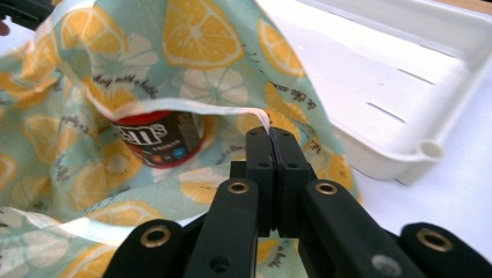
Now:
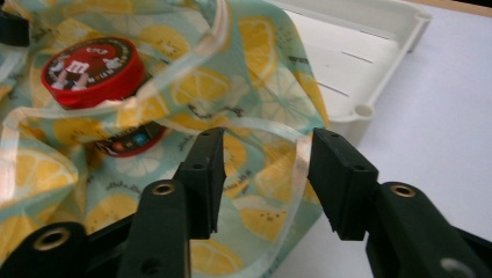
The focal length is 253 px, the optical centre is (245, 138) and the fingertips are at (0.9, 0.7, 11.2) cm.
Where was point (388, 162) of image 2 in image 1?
[449, 214]
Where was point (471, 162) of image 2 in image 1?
out of view
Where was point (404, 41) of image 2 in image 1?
[478, 62]
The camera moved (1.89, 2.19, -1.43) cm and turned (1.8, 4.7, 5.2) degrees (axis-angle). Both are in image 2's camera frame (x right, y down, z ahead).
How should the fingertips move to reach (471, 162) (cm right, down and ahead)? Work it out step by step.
Same point in image 1: out of view, so can't triangulate
Depth by eye ≈ 19.1 cm
Right of the camera ≈ 17.3 cm
Down from the camera ≈ 1.8 cm
Offset = (right, down, depth) - fingertips = (17.3, 1.8, 19.1) - (0.9, 0.7, 11.2) = (16.4, 1.1, 7.9) cm
Would closing now pinch that exact spot? no
